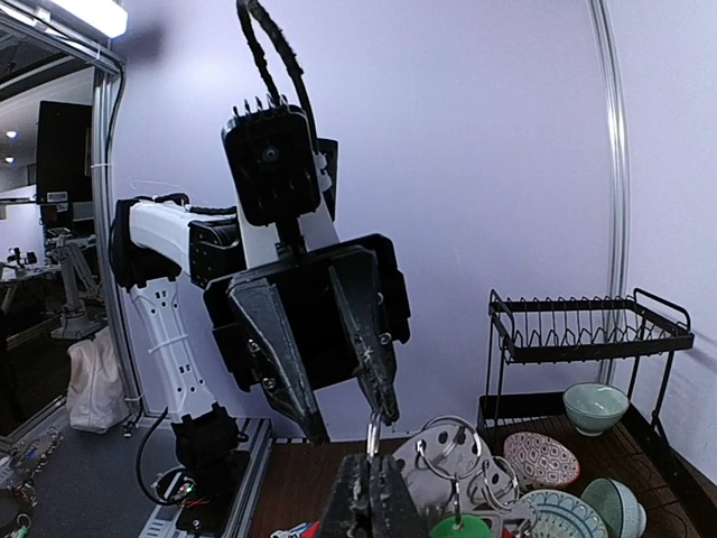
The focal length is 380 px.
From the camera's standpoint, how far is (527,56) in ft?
1.985

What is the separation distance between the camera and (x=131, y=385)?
0.662 metres

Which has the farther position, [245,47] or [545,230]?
[545,230]

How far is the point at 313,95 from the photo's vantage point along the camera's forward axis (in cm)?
61.0

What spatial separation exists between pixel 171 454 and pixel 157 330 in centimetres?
29.4

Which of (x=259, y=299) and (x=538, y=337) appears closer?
(x=259, y=299)

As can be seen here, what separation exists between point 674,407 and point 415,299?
534 millimetres

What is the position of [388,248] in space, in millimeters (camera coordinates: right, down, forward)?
(13, -9, 205)

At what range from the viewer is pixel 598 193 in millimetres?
654

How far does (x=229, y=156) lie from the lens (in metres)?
0.146

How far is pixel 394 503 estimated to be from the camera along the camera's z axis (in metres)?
0.067

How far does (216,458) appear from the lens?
0.455 meters

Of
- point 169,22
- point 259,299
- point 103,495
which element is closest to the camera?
point 259,299

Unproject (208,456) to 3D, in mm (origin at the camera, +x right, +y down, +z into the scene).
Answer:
(-207, 256, 436)

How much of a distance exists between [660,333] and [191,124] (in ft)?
2.708

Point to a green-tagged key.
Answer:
(459, 527)

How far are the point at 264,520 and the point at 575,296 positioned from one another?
68.2cm

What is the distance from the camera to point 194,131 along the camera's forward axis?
610mm
